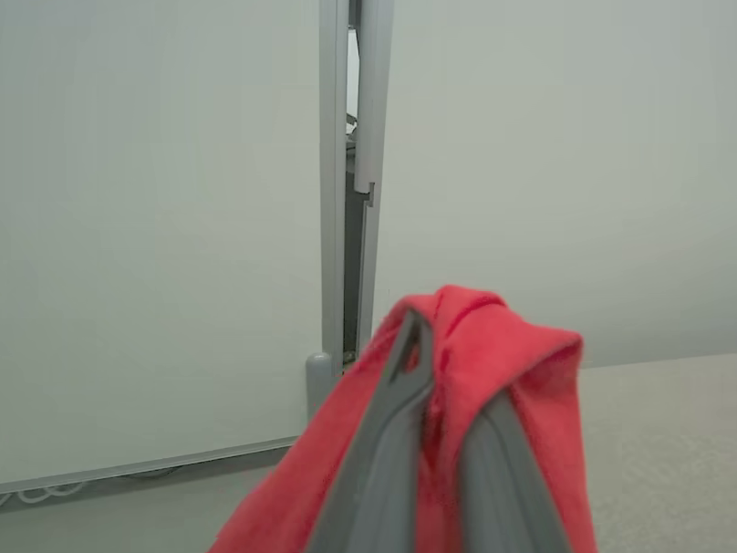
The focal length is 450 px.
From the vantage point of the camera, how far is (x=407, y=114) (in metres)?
0.561

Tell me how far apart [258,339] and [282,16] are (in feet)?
1.330

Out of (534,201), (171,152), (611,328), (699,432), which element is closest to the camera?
(699,432)

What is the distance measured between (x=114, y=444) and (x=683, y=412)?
742 millimetres

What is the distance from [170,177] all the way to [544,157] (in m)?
0.480

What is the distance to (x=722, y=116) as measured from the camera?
0.640 m

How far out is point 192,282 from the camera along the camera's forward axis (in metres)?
0.604

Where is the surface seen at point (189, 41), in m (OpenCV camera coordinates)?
(-0.179, -0.237, 0.488)

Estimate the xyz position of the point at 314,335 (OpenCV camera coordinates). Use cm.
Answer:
(-7.9, 8.8, 68.2)

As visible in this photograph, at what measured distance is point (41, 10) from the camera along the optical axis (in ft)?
1.491

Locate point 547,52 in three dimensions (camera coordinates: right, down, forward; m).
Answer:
(0.229, -0.290, 0.552)

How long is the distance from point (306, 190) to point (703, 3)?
605 millimetres

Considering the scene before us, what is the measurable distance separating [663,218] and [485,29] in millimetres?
460

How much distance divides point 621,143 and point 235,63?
0.533 metres

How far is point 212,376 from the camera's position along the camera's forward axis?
674mm

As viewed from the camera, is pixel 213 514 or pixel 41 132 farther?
pixel 213 514

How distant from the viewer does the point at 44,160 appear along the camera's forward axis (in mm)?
511

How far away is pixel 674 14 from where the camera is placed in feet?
1.822

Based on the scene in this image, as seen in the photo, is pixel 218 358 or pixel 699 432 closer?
pixel 699 432

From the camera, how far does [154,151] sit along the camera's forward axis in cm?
52.8

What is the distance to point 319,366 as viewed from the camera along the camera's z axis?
0.704 m

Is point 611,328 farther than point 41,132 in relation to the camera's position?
Yes

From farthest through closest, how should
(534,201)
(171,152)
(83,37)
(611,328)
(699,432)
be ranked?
(611,328)
(534,201)
(171,152)
(83,37)
(699,432)
